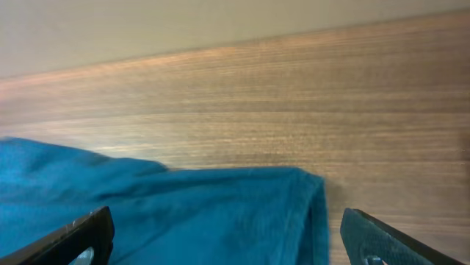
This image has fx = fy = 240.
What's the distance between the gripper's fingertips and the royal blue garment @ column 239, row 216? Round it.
10 cm.
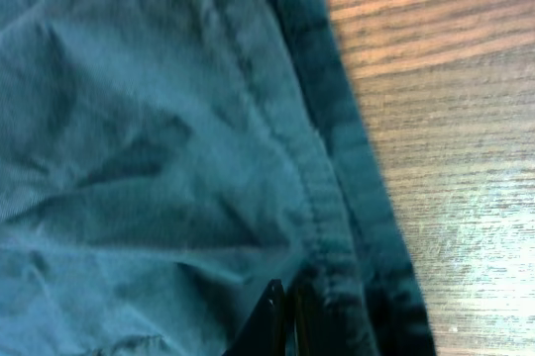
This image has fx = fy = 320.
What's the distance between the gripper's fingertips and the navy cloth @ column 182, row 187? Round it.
5 cm.
